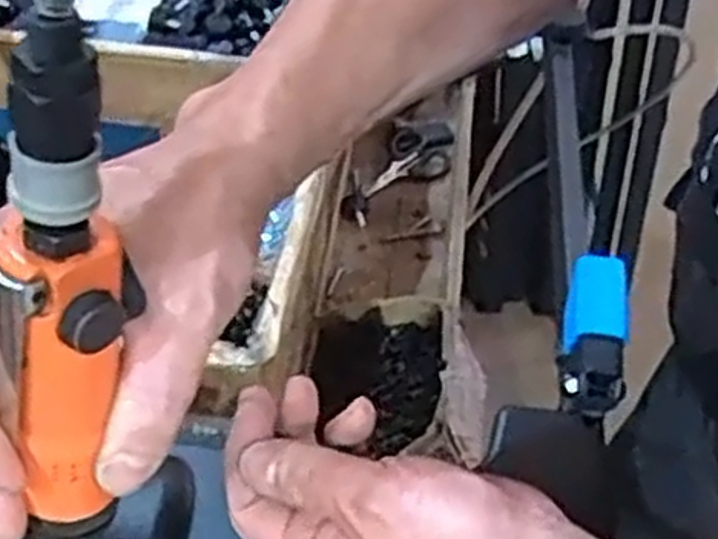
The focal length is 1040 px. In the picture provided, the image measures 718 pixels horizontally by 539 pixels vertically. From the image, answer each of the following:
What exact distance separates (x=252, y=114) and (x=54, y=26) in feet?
0.432

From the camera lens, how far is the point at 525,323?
1.848 metres

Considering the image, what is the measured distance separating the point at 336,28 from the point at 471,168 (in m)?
0.678

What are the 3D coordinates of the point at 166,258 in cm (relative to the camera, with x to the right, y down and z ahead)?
(-6.4, -0.4, 34.1)

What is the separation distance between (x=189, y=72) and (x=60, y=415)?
1.981ft

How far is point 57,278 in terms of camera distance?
288mm

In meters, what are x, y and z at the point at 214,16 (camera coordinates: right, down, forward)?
(-0.156, -0.269, 1.114)

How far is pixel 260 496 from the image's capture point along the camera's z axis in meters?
0.446

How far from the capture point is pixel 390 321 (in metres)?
0.863

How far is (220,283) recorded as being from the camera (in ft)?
1.136

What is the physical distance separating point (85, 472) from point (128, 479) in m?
0.015

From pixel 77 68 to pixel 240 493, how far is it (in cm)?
24.2

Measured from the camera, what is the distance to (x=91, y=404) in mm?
332

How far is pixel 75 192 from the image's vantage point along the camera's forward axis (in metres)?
0.275

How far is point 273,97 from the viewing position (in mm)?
380

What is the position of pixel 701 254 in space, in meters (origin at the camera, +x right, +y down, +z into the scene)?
(0.123, -0.005, 0.393)

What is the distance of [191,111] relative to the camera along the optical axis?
0.392m
